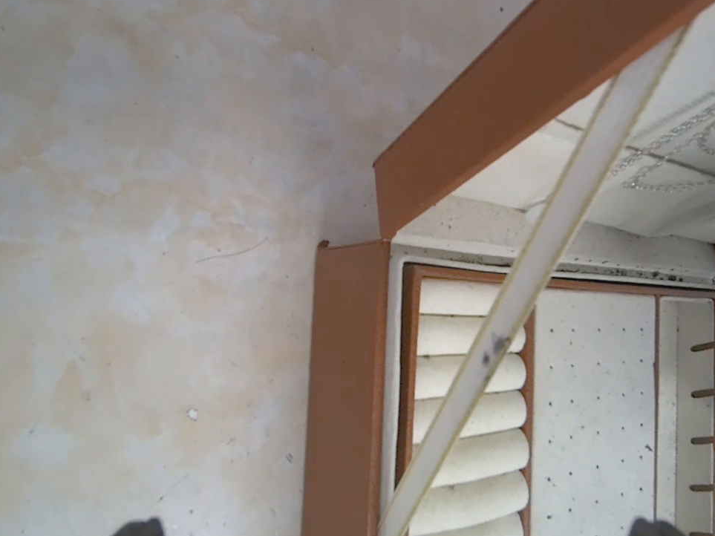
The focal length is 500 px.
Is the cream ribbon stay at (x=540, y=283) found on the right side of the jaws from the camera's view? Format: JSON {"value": true}
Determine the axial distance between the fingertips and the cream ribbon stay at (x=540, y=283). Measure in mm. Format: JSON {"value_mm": 41}
